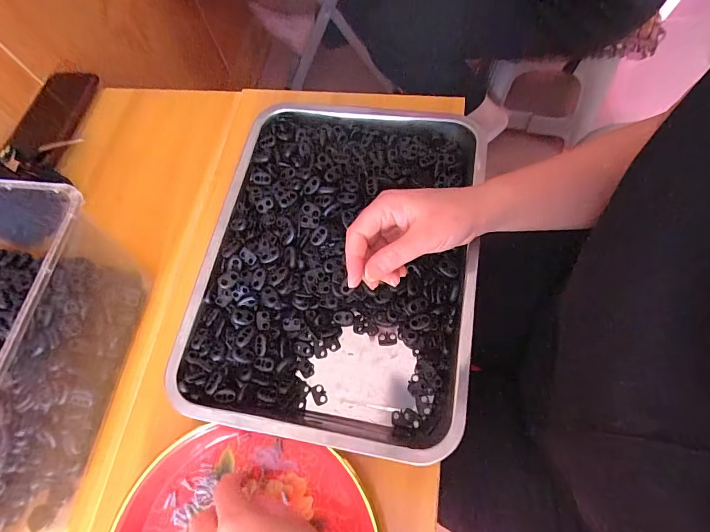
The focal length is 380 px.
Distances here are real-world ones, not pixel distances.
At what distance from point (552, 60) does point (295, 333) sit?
0.98 metres

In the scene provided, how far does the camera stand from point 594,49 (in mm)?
931

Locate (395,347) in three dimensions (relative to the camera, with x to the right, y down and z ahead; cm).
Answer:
(4.0, 7.9, 37.2)

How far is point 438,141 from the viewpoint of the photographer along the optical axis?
0.44m

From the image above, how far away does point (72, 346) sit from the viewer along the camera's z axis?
1.236 feet

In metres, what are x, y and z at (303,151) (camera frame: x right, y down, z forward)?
(-0.057, -0.128, 0.426)

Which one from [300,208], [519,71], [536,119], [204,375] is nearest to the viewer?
[204,375]

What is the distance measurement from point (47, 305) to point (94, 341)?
0.200ft

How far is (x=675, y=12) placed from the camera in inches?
67.09

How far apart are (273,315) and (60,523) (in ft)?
0.90

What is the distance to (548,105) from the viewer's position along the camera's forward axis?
1.05 metres

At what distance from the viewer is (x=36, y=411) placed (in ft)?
1.17

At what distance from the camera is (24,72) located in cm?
59.7

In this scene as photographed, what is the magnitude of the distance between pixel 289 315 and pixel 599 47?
1.04m

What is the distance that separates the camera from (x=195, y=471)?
346 mm

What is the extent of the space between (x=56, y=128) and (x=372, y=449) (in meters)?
0.71

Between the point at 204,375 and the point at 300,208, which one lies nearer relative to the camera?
the point at 204,375

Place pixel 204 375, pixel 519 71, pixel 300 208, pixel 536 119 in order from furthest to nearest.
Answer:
pixel 536 119
pixel 519 71
pixel 300 208
pixel 204 375

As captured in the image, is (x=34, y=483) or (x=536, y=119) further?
(x=536, y=119)

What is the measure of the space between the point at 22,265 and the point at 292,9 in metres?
1.11

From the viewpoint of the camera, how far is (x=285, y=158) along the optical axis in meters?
0.43

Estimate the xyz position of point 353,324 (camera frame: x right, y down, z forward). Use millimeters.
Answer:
(-2, 58, 379)
